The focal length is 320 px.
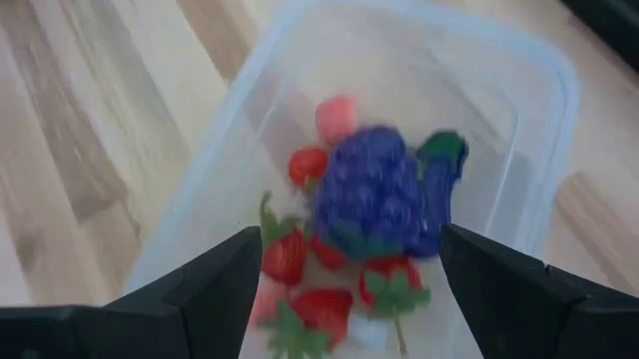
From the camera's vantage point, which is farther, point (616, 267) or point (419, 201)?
point (616, 267)

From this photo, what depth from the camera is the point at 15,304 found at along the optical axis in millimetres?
203

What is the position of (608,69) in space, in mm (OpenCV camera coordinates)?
(188, -73, 210)

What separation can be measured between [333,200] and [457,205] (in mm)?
89

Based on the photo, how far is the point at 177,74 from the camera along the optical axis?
237 mm

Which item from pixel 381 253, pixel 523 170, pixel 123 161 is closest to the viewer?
pixel 381 253

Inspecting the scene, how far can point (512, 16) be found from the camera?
0.225m

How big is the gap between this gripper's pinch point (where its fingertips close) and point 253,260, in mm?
34

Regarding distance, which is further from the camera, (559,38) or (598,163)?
(559,38)

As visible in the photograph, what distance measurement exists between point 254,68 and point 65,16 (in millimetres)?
170

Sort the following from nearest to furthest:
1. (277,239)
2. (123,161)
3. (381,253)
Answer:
(381,253) < (277,239) < (123,161)

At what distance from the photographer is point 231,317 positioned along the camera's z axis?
3.13 inches

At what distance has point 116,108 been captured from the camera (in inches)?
9.22

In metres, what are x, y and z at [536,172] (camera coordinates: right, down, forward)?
(0.133, -0.006, 0.197)

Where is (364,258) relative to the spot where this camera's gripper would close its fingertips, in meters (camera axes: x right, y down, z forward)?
(0.011, 0.019, 0.048)

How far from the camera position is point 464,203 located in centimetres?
19.6

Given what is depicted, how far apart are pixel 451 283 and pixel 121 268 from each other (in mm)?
198

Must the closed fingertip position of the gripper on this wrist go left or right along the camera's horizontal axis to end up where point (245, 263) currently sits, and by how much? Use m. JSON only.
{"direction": "left", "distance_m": 0.031}

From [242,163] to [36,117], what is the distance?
16.4 centimetres

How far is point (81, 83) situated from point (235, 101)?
12.3 cm

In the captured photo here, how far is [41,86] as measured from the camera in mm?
245

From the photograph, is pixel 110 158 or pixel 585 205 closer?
pixel 585 205

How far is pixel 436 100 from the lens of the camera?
214mm

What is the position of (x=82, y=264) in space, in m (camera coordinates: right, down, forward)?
(-0.153, 0.054, 0.206)

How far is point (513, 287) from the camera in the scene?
2.77 inches

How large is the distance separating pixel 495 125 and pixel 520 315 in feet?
0.549

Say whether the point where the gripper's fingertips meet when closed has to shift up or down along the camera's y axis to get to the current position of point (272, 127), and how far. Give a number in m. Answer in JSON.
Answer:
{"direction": "up", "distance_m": 0.055}
